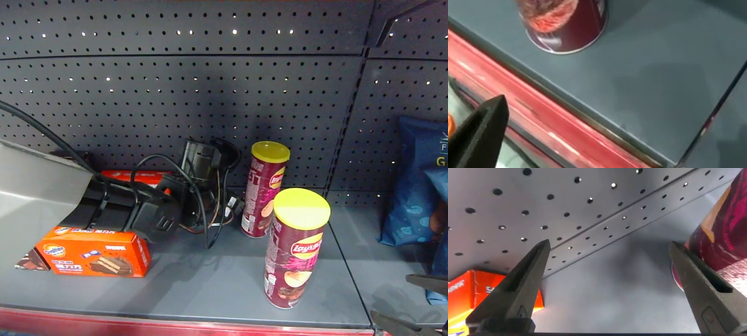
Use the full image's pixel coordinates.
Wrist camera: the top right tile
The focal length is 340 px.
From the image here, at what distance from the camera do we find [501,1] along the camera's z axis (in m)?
0.32

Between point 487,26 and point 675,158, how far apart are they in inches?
7.67

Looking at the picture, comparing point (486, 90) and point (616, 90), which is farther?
point (486, 90)

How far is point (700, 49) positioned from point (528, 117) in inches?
6.23

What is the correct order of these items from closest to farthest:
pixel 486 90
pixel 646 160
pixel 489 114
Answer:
pixel 489 114 < pixel 646 160 < pixel 486 90

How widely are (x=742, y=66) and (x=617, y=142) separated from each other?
4.42 inches

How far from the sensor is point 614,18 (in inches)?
11.56

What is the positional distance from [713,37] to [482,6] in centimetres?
20.2

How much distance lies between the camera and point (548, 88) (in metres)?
0.28

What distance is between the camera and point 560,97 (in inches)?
10.57

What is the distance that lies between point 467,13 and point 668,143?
211 mm

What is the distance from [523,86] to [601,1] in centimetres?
9.1

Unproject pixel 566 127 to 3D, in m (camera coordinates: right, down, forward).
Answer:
(-0.024, 0.035, 0.269)

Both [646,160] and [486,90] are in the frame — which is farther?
[486,90]

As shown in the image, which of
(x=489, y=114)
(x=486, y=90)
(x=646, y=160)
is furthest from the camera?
(x=486, y=90)

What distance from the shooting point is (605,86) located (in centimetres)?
26.6

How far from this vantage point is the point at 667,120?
247 millimetres

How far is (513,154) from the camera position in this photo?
1321 mm

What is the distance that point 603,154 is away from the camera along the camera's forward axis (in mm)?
261

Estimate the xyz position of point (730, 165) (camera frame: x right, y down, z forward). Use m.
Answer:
(0.091, 0.056, 0.226)

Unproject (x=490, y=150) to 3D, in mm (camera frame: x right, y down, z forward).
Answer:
(-33, 21, 106)

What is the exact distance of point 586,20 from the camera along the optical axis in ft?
0.82
